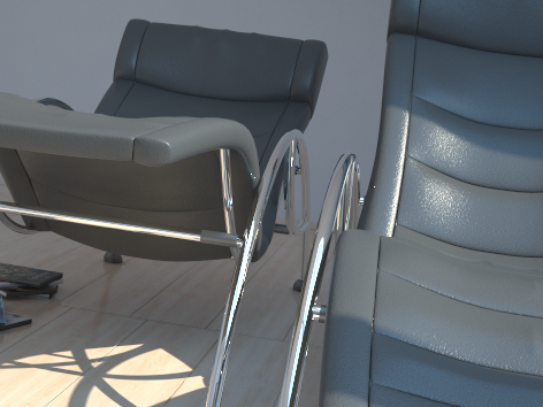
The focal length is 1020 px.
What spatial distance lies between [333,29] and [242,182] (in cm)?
296

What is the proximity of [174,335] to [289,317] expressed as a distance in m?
0.53

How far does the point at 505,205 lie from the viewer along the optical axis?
104 inches

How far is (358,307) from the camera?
1.67 metres

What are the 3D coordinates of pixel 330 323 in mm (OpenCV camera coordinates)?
(95, 192, 1634)

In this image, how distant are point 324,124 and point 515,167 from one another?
2.76 meters

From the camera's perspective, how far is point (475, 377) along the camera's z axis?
1555mm

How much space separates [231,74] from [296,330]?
1.94 m

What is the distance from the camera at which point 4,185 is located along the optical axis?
5.70 m

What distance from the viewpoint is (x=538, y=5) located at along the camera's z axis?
2868 mm

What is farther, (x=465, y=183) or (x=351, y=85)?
(x=351, y=85)

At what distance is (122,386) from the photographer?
258 centimetres

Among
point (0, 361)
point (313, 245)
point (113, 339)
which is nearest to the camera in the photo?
point (313, 245)

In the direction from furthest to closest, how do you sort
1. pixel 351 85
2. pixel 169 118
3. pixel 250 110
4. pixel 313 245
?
pixel 351 85 → pixel 250 110 → pixel 169 118 → pixel 313 245

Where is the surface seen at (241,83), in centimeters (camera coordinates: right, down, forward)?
(-11, -42, 358)

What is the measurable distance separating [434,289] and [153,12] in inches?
157

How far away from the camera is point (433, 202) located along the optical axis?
2.62 metres

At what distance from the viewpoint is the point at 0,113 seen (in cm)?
204

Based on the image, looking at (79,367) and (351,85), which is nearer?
(79,367)

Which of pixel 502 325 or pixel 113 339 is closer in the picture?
pixel 502 325

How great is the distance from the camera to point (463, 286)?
1.80 meters

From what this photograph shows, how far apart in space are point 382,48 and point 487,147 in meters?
2.67

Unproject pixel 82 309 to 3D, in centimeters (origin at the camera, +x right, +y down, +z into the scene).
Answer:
(-61, 34, 327)
